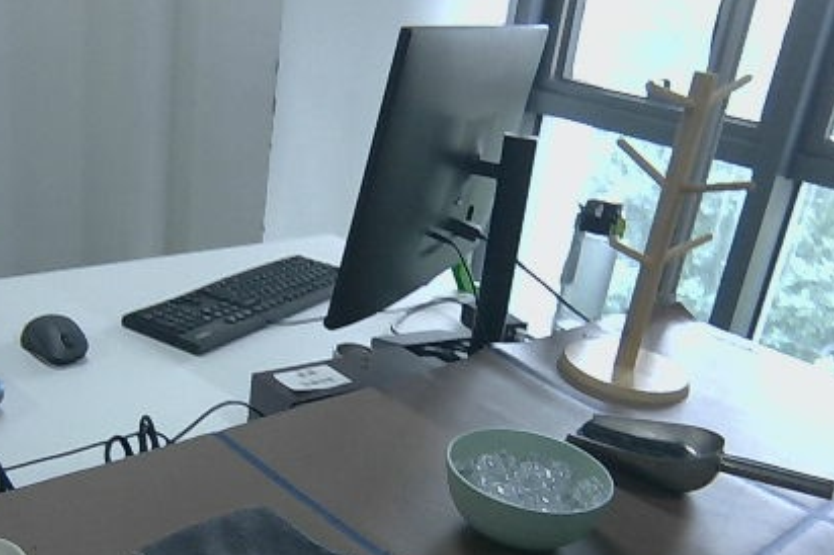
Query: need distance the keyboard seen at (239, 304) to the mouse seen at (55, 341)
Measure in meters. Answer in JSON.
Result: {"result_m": 0.31}
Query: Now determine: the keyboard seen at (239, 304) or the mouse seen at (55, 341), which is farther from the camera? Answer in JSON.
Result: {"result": "keyboard"}
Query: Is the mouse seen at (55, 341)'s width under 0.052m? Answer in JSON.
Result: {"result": false}
